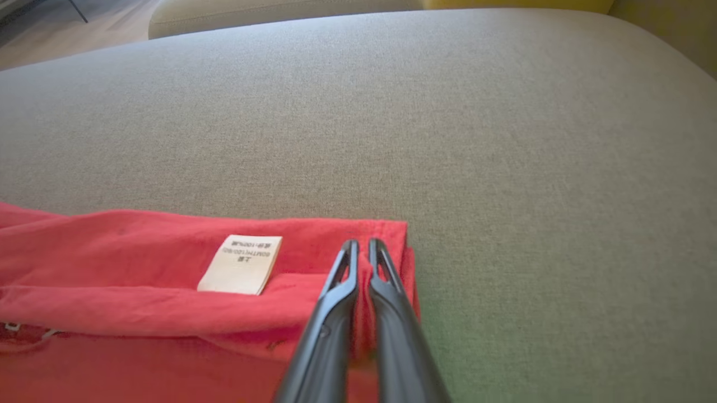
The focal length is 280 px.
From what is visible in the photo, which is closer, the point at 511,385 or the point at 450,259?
the point at 511,385

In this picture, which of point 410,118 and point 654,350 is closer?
point 654,350

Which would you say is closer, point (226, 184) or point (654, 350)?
point (654, 350)

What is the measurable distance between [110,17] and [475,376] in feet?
9.089

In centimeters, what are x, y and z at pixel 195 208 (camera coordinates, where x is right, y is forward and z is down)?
(-12.0, 20.2, -1.2)

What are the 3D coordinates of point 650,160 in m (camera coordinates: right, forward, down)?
(0.223, 0.202, -0.049)

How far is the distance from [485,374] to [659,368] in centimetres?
9.0

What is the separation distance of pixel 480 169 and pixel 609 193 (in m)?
0.087

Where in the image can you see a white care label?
(240, 264)

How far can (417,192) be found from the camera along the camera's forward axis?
19.6cm

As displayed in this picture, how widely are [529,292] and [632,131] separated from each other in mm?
189

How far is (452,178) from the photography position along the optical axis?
202 millimetres

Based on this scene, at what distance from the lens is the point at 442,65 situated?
0.972 ft

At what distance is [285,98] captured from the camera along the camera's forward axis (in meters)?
0.272

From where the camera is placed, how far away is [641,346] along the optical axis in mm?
137

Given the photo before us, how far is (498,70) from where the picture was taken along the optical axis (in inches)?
11.23

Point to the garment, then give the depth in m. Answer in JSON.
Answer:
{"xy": [112, 268], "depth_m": 0.160}

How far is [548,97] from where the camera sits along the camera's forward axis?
0.254 m

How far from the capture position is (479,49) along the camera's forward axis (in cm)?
31.4
